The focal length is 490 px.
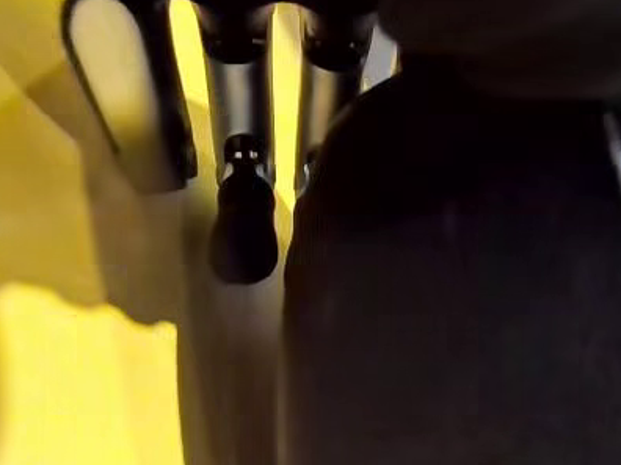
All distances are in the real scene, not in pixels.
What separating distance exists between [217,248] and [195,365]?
2.5cm

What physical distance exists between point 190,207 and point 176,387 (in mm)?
45

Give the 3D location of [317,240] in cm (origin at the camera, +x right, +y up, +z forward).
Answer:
(0.1, -0.1, 7.2)

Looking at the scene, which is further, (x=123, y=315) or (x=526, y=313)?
(x=123, y=315)

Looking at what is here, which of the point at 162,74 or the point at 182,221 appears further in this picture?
the point at 182,221

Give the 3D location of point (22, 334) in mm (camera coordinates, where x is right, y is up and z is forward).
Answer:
(-49, -17, 79)

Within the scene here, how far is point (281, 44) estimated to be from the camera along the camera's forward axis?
16.5cm

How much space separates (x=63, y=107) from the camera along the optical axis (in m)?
0.109

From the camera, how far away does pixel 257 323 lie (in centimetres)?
11.2

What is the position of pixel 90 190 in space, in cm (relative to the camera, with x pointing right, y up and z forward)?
(-4.6, 0.9, 10.3)

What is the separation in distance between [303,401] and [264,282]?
0.057 m

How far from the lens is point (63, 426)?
3.02 inches

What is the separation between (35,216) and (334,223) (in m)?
0.061

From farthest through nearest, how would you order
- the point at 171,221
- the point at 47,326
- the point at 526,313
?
the point at 171,221
the point at 47,326
the point at 526,313

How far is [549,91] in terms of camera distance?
0.180 ft

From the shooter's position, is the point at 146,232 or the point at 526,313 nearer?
the point at 526,313

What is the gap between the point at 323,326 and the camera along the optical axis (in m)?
0.066

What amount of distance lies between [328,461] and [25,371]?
0.053 metres

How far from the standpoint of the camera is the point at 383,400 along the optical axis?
0.059 metres

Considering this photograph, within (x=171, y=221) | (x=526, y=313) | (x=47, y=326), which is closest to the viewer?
(x=526, y=313)

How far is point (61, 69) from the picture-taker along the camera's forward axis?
11.3 cm

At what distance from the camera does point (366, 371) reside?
0.061 meters
